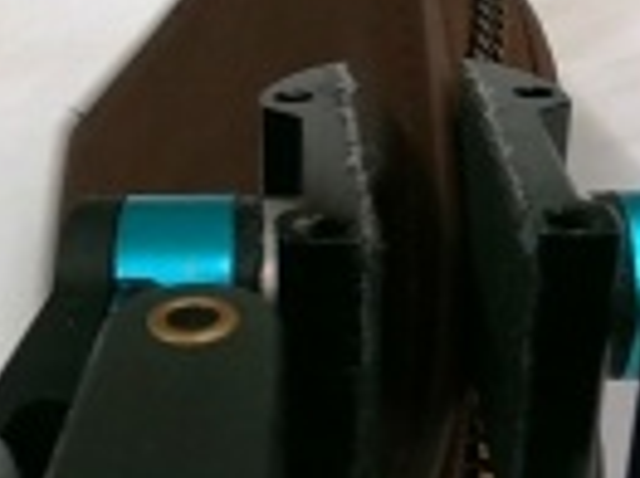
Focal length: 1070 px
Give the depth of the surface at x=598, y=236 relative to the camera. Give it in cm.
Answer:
8.3cm
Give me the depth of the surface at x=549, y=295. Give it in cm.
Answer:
8.4cm
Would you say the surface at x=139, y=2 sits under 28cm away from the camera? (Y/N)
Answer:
Y
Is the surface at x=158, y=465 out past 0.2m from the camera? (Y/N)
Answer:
N
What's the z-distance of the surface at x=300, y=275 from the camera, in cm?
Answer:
8.6cm
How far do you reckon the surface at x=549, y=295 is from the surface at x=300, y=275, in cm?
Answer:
2.0cm
